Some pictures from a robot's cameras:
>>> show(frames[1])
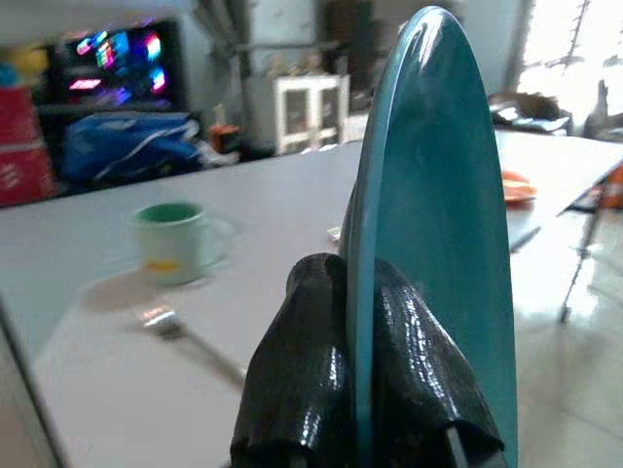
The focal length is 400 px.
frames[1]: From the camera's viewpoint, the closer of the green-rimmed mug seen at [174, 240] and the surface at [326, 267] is the surface at [326, 267].
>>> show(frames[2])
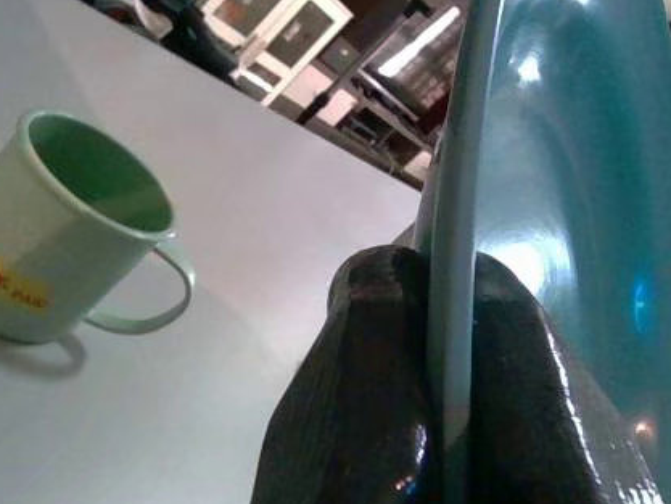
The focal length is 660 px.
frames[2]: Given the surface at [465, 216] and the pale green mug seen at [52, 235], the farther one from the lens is the pale green mug seen at [52, 235].
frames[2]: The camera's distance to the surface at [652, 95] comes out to 196mm.
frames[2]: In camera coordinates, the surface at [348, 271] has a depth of 76mm.
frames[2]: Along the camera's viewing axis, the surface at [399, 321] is 68mm out.
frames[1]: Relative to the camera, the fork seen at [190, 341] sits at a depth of 383mm.
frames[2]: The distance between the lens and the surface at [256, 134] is 848mm.
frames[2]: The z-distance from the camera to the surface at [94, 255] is 289mm.
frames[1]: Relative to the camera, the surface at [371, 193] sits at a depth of 74mm.
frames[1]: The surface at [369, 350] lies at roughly 63mm from the camera.
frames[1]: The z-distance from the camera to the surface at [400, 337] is 63mm.
